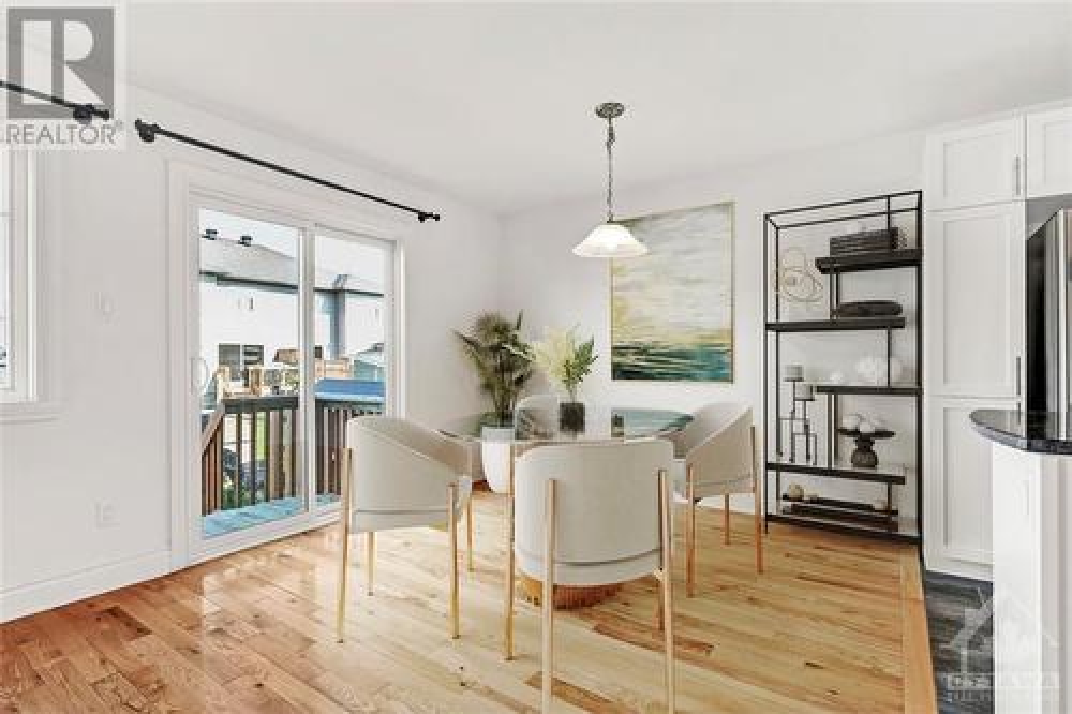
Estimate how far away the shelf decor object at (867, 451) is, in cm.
322.8
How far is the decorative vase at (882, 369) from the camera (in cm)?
321.1
